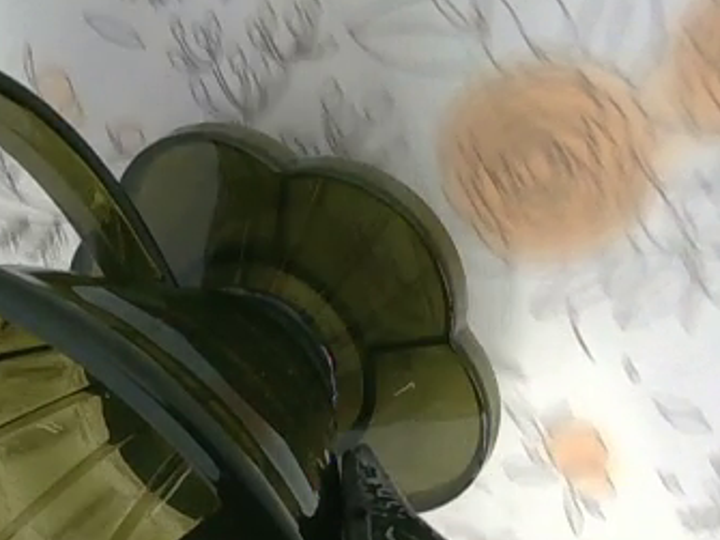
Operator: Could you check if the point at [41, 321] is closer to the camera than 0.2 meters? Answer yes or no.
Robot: yes
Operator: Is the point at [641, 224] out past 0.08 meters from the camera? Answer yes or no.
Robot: yes
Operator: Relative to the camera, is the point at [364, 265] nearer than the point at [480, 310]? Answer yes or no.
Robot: yes
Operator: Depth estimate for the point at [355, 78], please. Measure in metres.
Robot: around 0.167 meters
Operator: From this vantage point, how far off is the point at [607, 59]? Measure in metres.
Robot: around 0.152 meters
